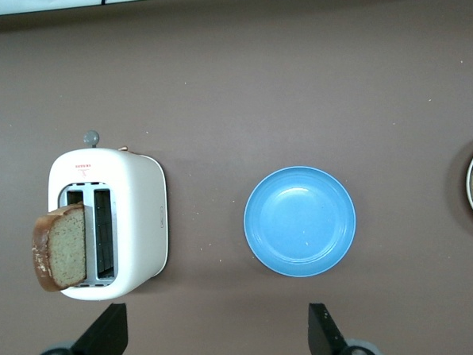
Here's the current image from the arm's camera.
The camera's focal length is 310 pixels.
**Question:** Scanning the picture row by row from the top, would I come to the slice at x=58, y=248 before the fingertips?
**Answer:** Yes.

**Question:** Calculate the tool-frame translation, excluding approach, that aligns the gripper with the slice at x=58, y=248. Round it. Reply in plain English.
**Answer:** The alignment correction needed for the slice at x=58, y=248 in gripper coordinates is 9 in left and 1 in down.

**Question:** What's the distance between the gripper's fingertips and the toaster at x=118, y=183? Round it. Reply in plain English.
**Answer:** The separation between the fingertips and the toaster at x=118, y=183 measures 13 in.

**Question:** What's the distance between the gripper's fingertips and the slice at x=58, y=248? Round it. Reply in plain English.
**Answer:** The separation between the fingertips and the slice at x=58, y=248 measures 12 in.

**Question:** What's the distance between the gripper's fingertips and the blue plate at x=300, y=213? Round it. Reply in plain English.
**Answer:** The separation between the fingertips and the blue plate at x=300, y=213 measures 17 in.

